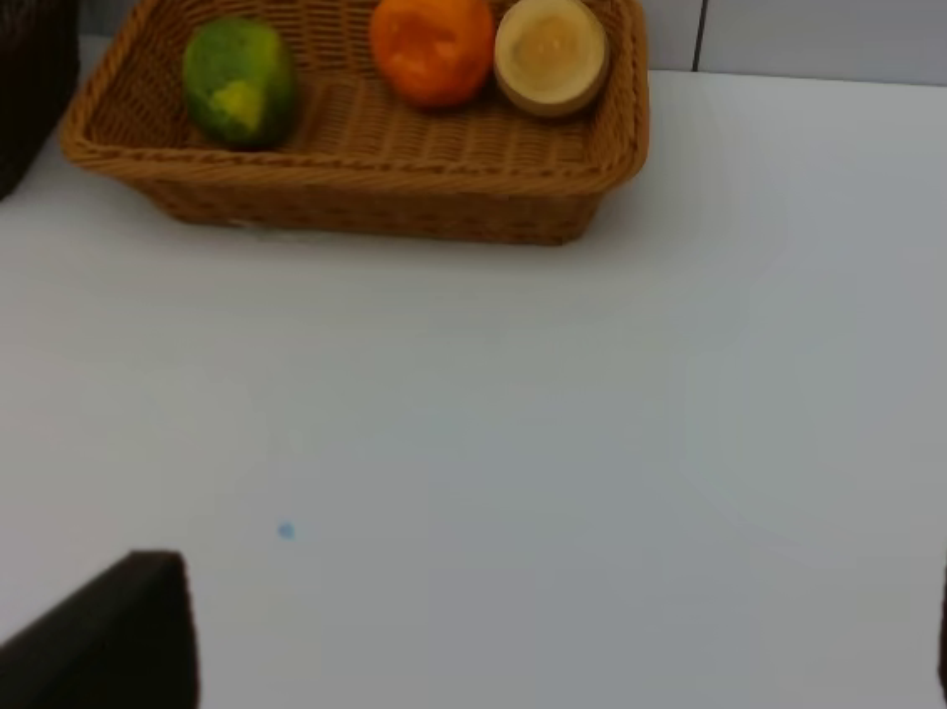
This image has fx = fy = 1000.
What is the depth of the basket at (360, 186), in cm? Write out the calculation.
Actual size ~ 29.4 cm
Opposite edges: (75, 95), (650, 116)
Apparent size = sqrt((650 - 75)**2 + (116 - 95)**2) = 575 px
Depth = focal length * actual size / apparent size = 1000 * 29.4 / 575 = 51.1 cm
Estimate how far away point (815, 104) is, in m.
0.624
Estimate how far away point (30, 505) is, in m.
0.433
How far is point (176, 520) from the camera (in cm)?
42.8
